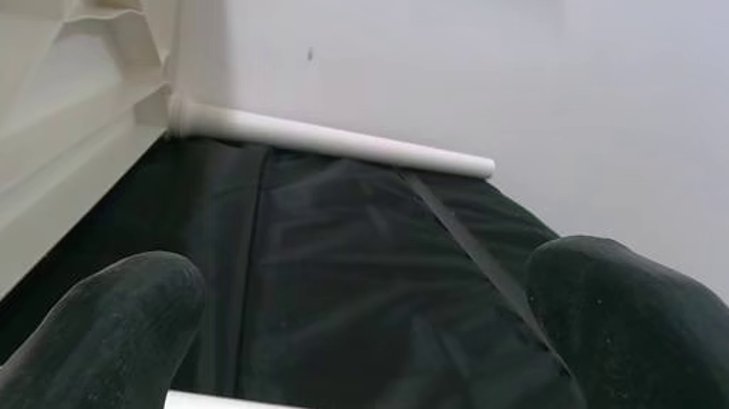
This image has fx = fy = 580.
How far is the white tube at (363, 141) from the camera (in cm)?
64.8
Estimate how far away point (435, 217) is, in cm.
49.7
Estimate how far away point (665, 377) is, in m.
0.067
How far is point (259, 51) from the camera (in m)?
0.633
